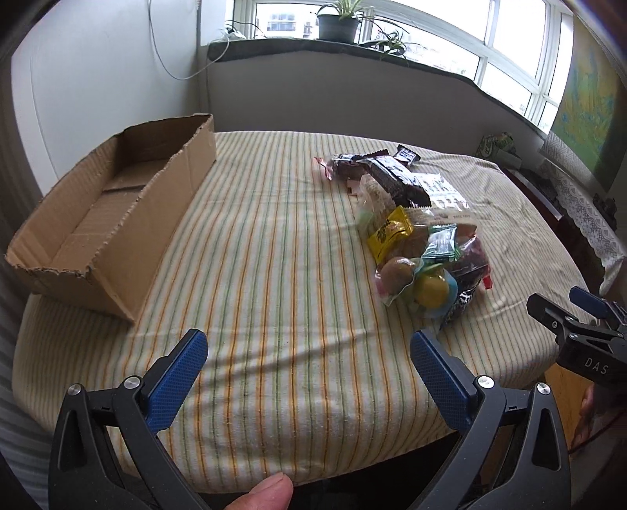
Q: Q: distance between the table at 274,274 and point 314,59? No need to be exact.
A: 73 cm
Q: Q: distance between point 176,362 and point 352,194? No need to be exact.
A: 23 cm
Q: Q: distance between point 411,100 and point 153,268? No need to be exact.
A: 87 cm
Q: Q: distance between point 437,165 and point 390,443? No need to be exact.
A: 40 cm
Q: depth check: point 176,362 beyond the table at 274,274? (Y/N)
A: N
